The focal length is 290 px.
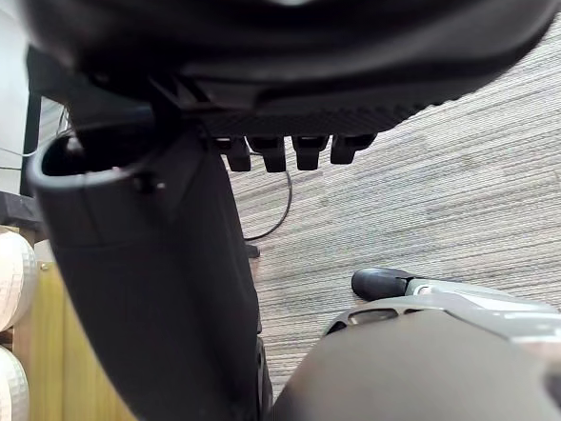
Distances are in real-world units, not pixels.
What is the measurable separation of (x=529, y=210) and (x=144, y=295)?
632mm

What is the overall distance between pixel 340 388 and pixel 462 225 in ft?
1.737

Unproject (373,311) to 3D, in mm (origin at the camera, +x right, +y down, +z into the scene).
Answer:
(62, 67, 189)

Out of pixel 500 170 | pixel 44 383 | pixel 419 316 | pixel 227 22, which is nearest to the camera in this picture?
pixel 227 22

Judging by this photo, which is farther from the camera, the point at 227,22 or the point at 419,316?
the point at 419,316

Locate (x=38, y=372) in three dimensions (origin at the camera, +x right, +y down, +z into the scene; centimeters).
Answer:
(-19.5, 13.1, 22.4)

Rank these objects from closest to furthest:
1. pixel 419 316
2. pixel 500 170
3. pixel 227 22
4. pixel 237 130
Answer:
pixel 227 22, pixel 237 130, pixel 419 316, pixel 500 170

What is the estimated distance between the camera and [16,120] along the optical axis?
3.356 feet

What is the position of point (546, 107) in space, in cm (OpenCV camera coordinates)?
(48.3, -18.8, 51.5)

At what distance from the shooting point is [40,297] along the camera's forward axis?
0.229 metres

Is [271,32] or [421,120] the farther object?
[421,120]

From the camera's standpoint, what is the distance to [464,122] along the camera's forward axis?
0.559 meters

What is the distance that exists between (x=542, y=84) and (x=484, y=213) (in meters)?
0.269

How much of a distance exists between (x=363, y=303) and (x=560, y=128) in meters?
0.469

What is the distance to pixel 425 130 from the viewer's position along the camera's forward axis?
58.1cm

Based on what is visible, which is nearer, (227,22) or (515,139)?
(227,22)

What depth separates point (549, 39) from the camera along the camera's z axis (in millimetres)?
538

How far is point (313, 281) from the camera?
59.8 cm

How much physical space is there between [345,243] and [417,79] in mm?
559

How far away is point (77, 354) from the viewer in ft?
0.884

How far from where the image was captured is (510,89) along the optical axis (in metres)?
0.544

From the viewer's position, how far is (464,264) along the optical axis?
50.7 centimetres
